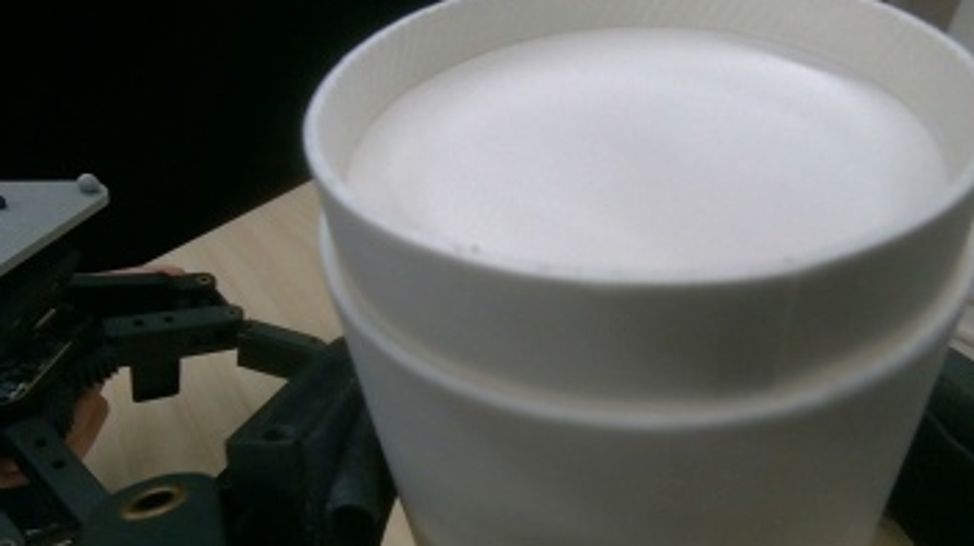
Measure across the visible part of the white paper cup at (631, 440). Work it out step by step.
Real size ≈ 5.4 cm
Endpoints: (381, 439), (905, 442)
Size in the image = √((905 - 381)² + (442 - 439)²) = 524 px
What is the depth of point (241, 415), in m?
0.308
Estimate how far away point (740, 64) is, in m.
0.075
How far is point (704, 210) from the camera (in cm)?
6.1
